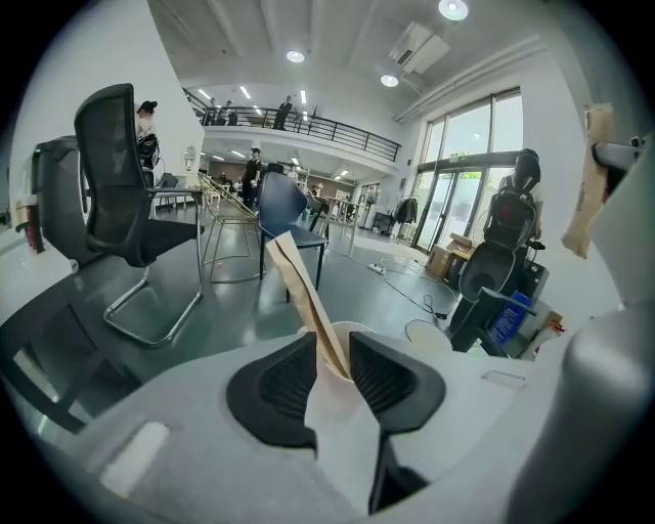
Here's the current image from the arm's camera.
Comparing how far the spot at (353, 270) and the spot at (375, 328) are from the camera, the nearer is the spot at (375, 328).
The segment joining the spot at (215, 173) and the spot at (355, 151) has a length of 6.70 m.
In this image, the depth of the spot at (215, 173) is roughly 6.01 m.
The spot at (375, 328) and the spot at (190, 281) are 1.38 m apart.
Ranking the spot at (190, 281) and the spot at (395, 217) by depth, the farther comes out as the spot at (395, 217).
